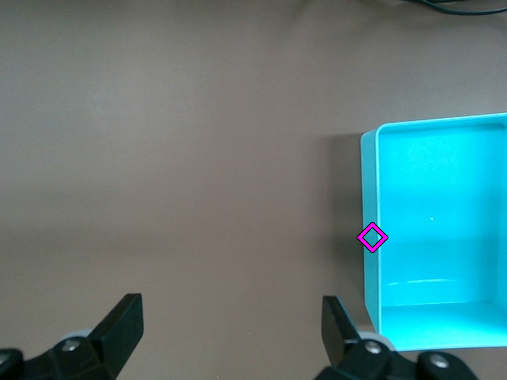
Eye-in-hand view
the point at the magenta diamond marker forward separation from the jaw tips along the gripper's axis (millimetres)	279
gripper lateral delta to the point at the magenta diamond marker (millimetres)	right by 185
